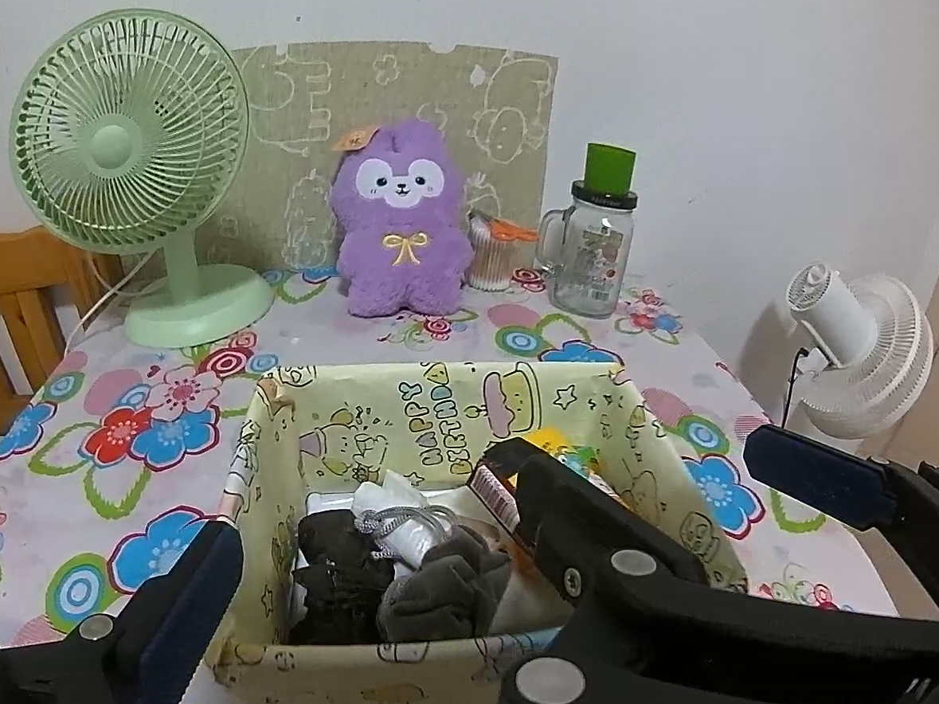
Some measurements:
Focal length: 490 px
**if the fingers only open to 17 centimetres, is the purple plush toy narrow enough for them? Reply YES or NO.**
YES

**If someone slid the pale green cartoon-print fabric bin located at [323, 431] over to the green fan, would it travel up or down in the frame?**
Up

**To reach the purple plush toy, does the green fan need to go left or right, judging by the image?**
Right

**Looking at the purple plush toy, would the green fan have to come closer to the camera or go farther from it to end up there?**
Farther

**Tell me the move, in the camera's own directions (left/right, up/down, forward/back), that brings the pale green cartoon-print fabric bin located at [323, 431] to where the purple plush toy located at [398, 189] is. Measure in centimeters. No need to be exact.**
Right 3 centimetres, up 22 centimetres and forward 21 centimetres

